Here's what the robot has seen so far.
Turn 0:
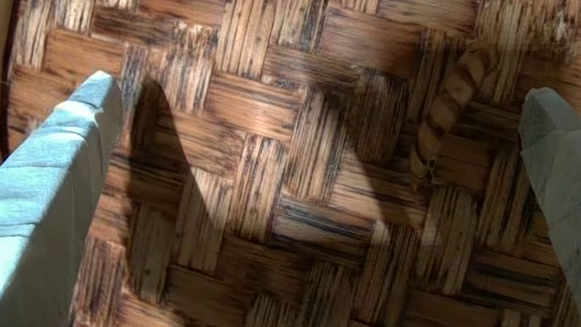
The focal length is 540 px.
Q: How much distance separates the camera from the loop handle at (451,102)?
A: roughly 13.6 centimeters
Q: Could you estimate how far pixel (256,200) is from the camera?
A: roughly 14.1 centimeters
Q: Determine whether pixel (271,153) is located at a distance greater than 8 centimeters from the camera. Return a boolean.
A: true
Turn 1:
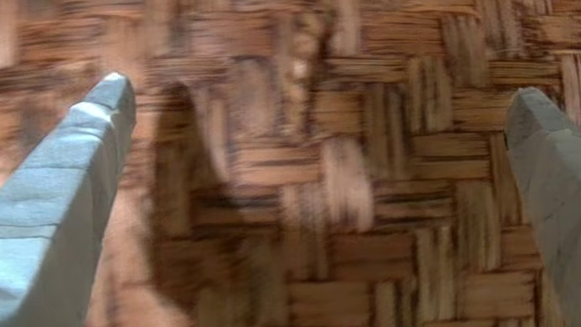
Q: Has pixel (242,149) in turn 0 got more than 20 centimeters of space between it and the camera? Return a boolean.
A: false
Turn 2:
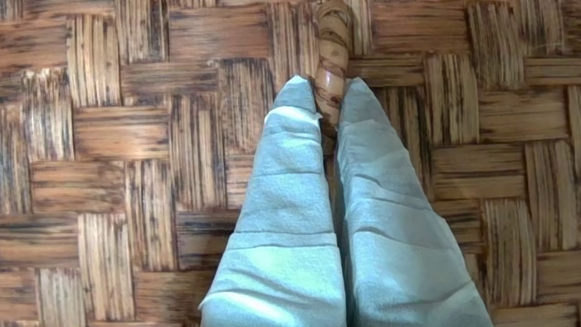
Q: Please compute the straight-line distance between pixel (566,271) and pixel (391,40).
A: roughly 7.4 centimeters
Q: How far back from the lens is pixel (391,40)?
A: roughly 13.5 centimeters
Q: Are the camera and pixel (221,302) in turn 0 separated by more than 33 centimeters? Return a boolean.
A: false
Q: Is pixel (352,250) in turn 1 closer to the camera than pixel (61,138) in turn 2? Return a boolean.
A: false
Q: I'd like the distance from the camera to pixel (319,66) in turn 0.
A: roughly 13.7 centimeters
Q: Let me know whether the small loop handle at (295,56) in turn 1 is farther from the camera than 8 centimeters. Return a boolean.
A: true
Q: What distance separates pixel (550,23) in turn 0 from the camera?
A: roughly 13.4 centimeters
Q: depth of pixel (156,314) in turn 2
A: roughly 13.6 centimeters
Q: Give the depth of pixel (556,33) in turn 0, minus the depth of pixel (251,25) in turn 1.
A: -2.1 centimeters
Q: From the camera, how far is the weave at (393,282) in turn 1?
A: roughly 15.7 centimeters
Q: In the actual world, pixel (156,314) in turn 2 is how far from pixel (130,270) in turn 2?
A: roughly 1.3 centimeters
